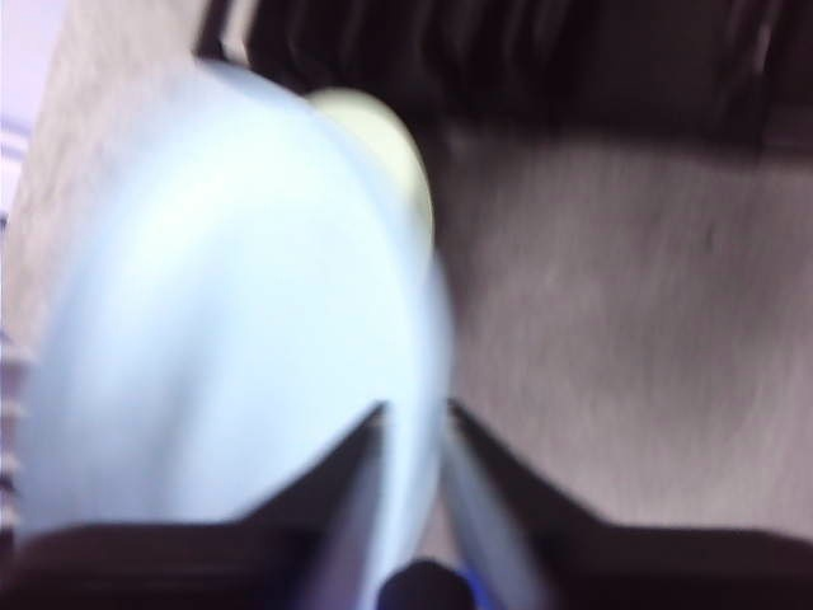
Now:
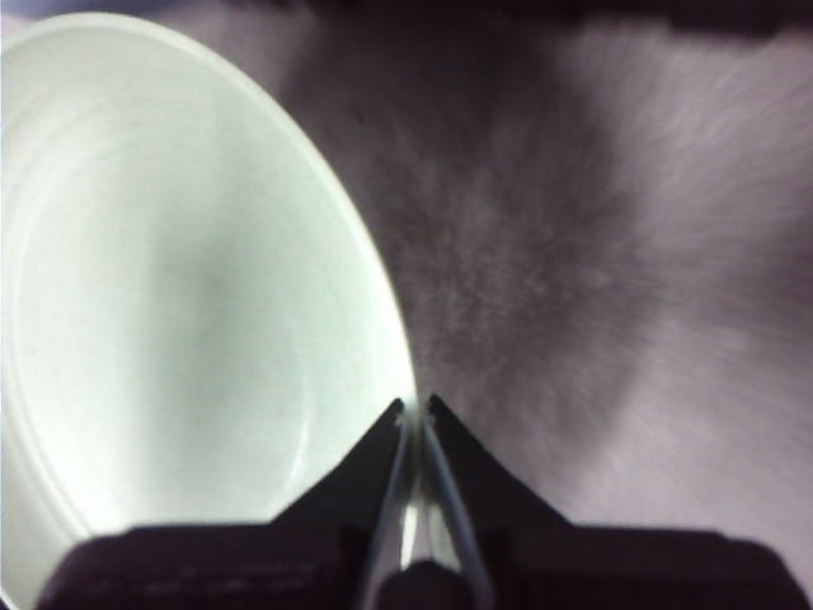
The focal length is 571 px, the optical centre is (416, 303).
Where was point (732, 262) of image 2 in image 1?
[558, 241]
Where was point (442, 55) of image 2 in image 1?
[422, 142]
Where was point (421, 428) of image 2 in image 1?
on the gripper
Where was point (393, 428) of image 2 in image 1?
on the gripper
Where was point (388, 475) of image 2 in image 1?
on the gripper
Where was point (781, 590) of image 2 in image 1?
on the gripper
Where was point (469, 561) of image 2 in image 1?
on the gripper
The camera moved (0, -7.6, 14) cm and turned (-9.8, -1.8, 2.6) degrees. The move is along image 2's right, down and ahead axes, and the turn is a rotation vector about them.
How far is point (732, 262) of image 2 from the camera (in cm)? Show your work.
In image 1: (558, 241)
Lens distortion: small
Corrected for the turn = (558, 241) rotated by (9.8, 1.8, -2.6) degrees = (577, 131)
Shift in x = 577 - 732 = -155 px
Pixels from centre = 577 - 416 = 161 px
Depth = (focal length * move right - pixels from centre * move ahead) / shift = (571 * 0 - 161 * 14) / (-155) = (0 - 2254) / (-155) = -2254 / (-155) = 14.5 cm
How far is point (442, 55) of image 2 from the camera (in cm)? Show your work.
In image 1: (422, 142)
Lens distortion: small
Corrected for the turn = (422, 142) rotated by (9.8, 1.8, -2.6) degrees = (431, 29)
Shift in y = 29 - 55 = -26 px
Pixels from centre = 29 - 303 = -274 px
Depth = (focal length * move down - pixels from centre * move ahead) / shift = (571 * (-7.6) - (-274) * 14) / (-26) = (-4339.6 - (-3836)) / (-26) = -503.6 / (-26) = 19.4 cm
